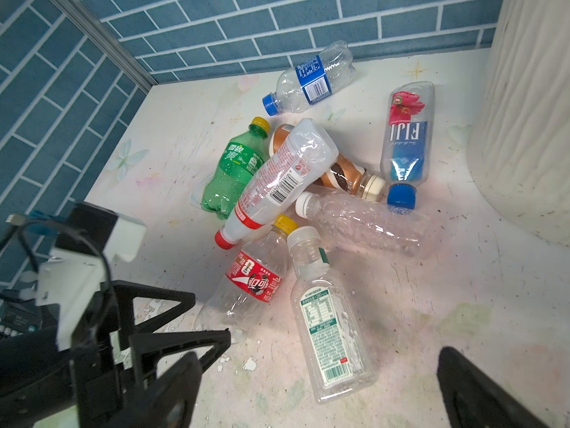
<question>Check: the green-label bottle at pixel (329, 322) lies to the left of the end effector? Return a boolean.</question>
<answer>false</answer>
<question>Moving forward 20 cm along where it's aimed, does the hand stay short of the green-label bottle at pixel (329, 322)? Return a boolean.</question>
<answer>false</answer>
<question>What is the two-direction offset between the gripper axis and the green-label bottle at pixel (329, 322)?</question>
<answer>right 1.4 cm and down 8.8 cm</answer>
